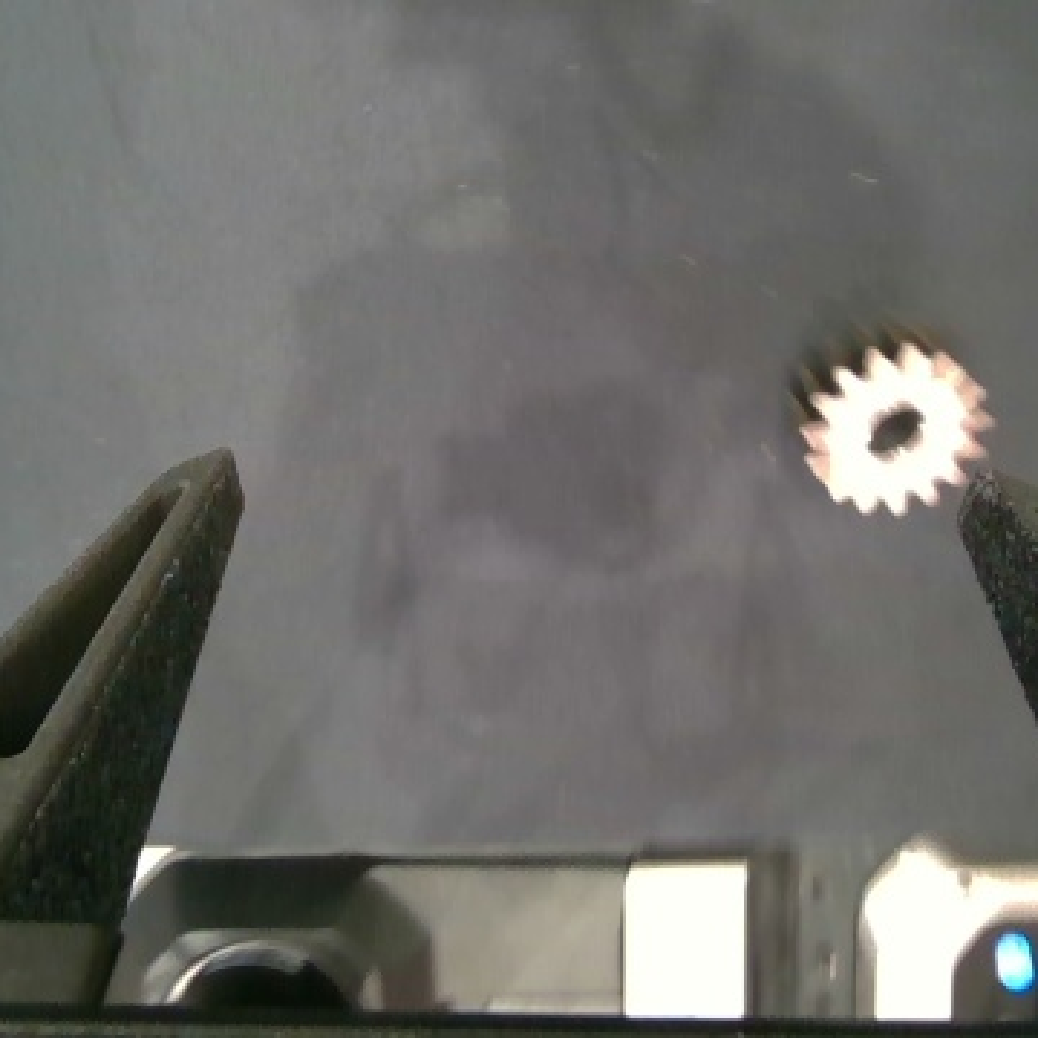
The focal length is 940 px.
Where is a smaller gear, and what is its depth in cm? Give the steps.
Position in the image: (892, 436)
Opposite edges: (828, 487), (963, 369)
Size in pixels = √((963 - 828)² + (487 - 369)²) = 179 px
True size ≈ 4.0 cm
Distance = focal length · true size / size in pixels = 940 · 4.0 / 179 = 21.0 cm
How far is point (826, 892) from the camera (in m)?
0.427
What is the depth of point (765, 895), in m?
0.423
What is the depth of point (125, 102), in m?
0.209
